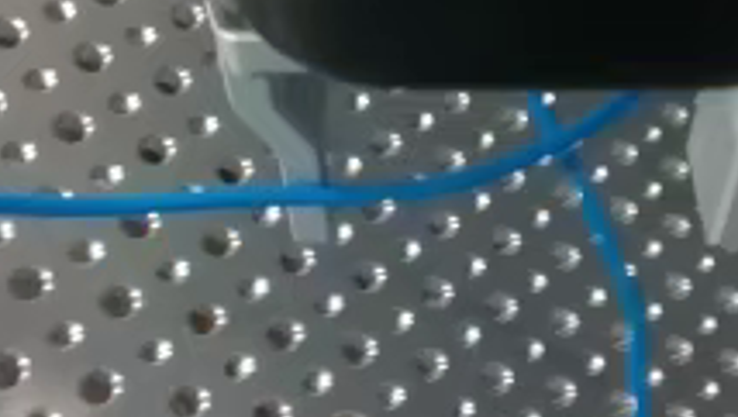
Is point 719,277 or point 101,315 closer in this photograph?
point 101,315

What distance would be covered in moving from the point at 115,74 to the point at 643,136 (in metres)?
0.163

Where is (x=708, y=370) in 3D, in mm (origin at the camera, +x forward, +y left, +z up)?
(308, -101, -48)

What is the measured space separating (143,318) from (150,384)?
0.015 m

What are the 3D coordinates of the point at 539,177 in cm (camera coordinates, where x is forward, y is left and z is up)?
(30.8, -5.1, 0.9)

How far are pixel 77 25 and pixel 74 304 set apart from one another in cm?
7.2

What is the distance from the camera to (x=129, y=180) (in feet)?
0.854

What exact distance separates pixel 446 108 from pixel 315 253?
0.063 metres

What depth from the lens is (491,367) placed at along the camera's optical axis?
0.281 m

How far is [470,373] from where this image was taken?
0.912 ft

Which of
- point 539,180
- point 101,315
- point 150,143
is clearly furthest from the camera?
point 539,180

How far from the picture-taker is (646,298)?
1.009 feet

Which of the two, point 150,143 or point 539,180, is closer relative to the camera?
point 150,143

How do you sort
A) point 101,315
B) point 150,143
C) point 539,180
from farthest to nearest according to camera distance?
point 539,180 > point 150,143 > point 101,315

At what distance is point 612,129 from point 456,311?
86mm

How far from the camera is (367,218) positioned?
28.3cm

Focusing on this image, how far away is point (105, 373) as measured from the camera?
0.244 m

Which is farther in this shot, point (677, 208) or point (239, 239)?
point (677, 208)

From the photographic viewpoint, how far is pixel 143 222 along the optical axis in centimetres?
25.9

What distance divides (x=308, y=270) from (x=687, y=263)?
12.3cm

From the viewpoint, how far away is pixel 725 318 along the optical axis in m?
0.316

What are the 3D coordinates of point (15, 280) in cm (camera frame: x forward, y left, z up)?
(24.5, 8.0, -1.6)

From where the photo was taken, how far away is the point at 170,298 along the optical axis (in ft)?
0.837
